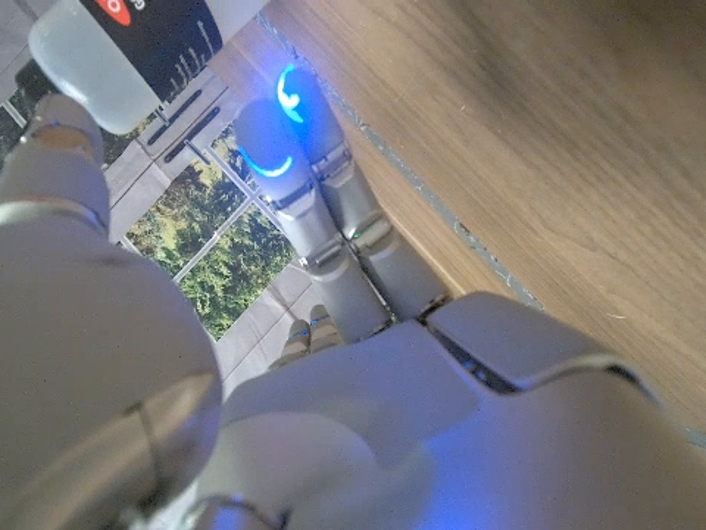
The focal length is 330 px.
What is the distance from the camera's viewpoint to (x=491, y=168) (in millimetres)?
210

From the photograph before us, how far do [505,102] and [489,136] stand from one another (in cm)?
2.3

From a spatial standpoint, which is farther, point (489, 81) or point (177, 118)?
point (177, 118)

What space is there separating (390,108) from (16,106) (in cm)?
39.7

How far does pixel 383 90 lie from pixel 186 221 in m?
0.36

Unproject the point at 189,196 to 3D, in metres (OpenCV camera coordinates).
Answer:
(-0.247, -0.094, 0.468)

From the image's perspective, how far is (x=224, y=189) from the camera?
484mm

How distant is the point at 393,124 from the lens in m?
0.25

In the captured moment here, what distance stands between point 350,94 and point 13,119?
0.36 meters

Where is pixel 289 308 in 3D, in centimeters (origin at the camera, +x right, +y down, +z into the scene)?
(-9.7, 5.9, 47.7)

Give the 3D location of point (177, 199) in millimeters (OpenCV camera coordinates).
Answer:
(-262, -89, 462)

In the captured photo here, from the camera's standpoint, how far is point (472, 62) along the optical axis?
16.8cm

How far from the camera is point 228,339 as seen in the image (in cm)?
46.4

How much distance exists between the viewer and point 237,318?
1.542 ft

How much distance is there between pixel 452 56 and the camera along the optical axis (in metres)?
0.17

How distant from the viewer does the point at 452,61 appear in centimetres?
17.6

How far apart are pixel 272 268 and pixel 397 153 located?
276 mm

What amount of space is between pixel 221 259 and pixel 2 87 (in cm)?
29.6

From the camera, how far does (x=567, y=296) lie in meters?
0.25
